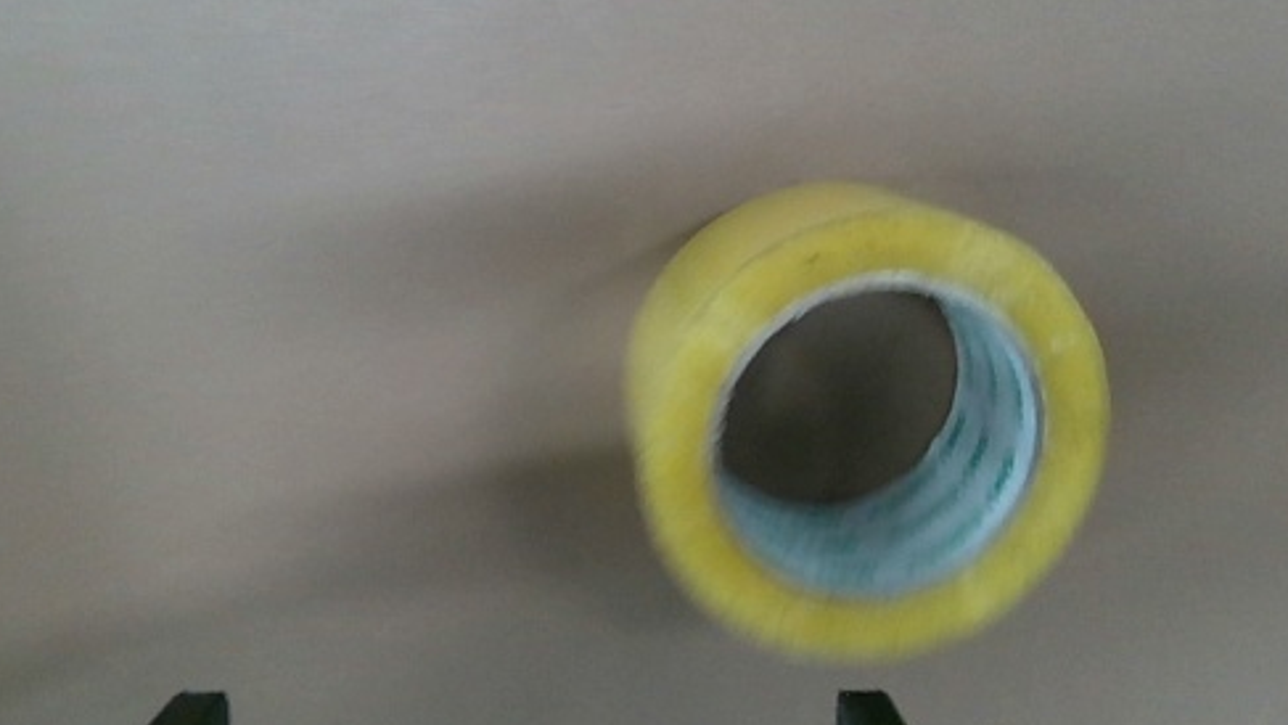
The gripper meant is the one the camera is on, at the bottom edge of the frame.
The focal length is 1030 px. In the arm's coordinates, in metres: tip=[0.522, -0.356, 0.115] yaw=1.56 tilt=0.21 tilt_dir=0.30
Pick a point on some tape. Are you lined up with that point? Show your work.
Tape: at (871, 424)
Spot straight below the gripper: (532, 433)
Offset right in the picture ≈ 0.092 m
Offset up in the picture ≈ -0.002 m
Picture right, in the arm's axes = (cos(yaw), sin(yaw)) = (cos(1.56), sin(1.56)) = (0.011, 1.000)
Picture up, in the arm's axes = (-sin(yaw), cos(yaw)) = (-1.000, 0.011)
Move = offset right · picture right + offset up · picture up = 0.092 · (0.011, 1.000) + (-0.002) · (-1.000, 0.011) = (0.003, 0.092) m
New position = tip + move = (0.522, -0.356) + (0.003, 0.092) = (0.525, -0.264) m
Distance to move = √(0.003² + 0.092²) = 0.092 m
Lined up (within 0.02 m)? 0.092 ≥ 0.02, so no
